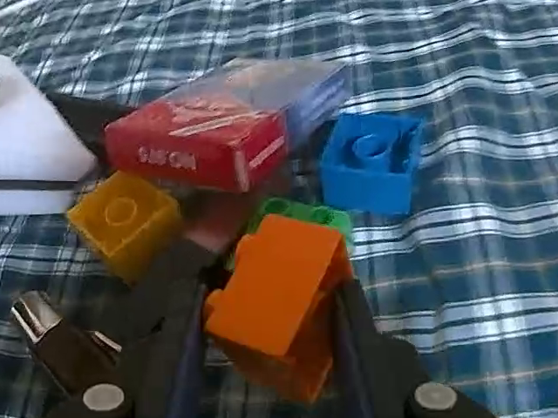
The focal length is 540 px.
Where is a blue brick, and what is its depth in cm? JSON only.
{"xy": [372, 162], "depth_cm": 18.4}
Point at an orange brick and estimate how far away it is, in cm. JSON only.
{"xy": [276, 306], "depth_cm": 10.5}
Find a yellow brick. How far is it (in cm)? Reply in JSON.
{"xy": [125, 221], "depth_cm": 18.8}
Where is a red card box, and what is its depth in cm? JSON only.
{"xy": [203, 143], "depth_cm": 16.8}
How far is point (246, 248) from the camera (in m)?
0.116
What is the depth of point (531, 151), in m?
0.197
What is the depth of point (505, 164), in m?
0.194
